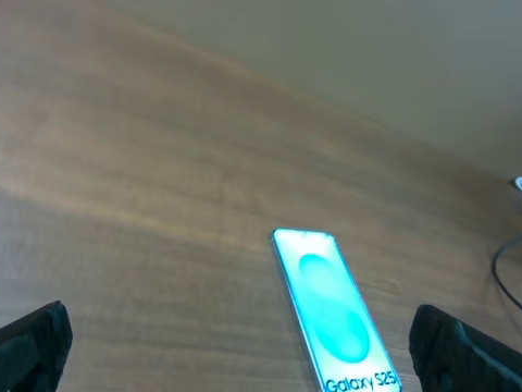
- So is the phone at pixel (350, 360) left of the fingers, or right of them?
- Right.
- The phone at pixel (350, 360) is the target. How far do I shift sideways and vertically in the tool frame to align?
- 7.6 centimetres right; 14.7 centimetres down.
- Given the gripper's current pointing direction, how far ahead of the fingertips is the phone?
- 10.6 centimetres.
